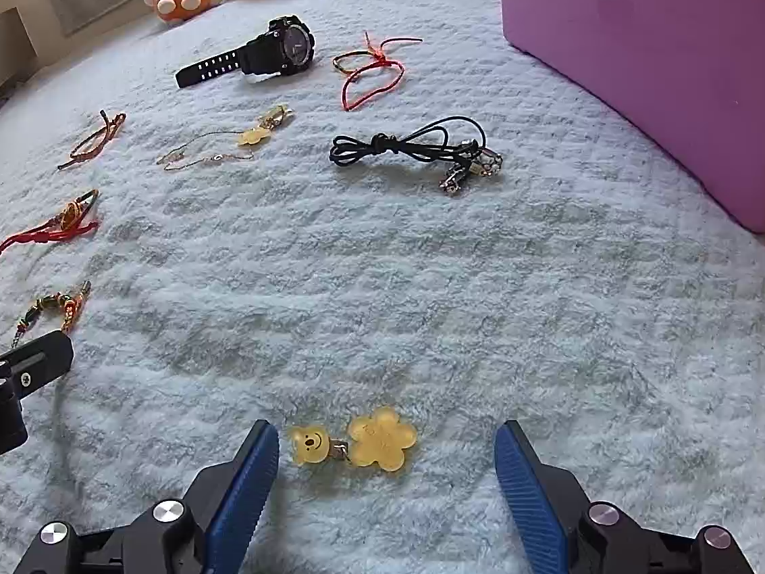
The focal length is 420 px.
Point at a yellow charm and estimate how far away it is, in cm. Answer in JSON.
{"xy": [378, 435], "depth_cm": 12.2}
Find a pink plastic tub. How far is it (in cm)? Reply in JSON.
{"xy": [667, 32], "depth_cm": 14.0}
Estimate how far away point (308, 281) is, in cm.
15.8
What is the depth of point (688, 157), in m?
0.179
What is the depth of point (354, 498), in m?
0.112
